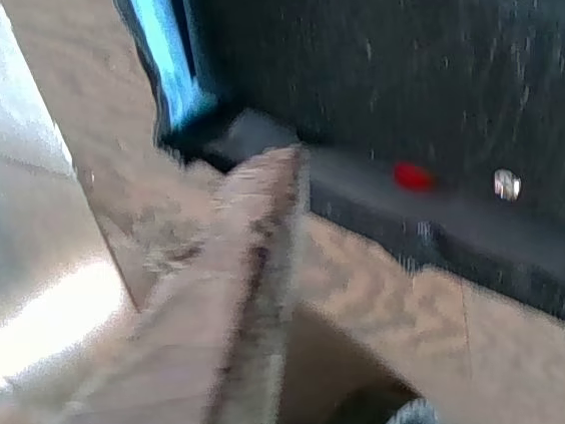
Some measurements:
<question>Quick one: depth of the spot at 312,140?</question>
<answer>roughly 23.4 cm</answer>
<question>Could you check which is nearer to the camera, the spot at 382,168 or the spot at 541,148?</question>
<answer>the spot at 541,148</answer>
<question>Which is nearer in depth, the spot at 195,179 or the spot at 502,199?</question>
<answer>the spot at 502,199</answer>
